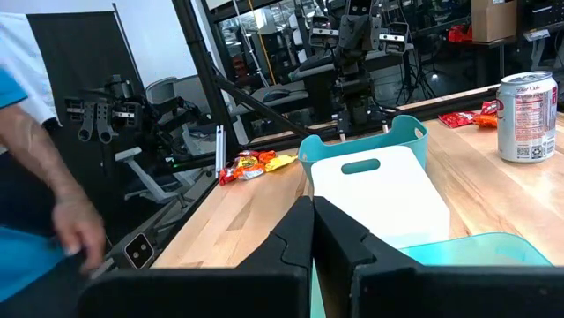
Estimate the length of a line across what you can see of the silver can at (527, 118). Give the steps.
Real span ≈ 12.7 cm
Opposite edges: (527, 72), (527, 162)
Span in pixels = 162 − 72 = 90 px
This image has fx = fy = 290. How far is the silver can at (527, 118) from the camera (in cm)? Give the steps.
Distance from the camera = focal length × real span / span in pixels = 290 × 12.7 / 90 = 40.9 cm
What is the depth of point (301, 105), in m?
1.22
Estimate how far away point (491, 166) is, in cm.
44.0
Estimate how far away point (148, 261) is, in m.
0.44
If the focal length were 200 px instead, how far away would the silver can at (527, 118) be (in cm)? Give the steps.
Distance from the camera = focal length × real span / span in pixels = 200 × 12.7 / 90 = 28.2 cm
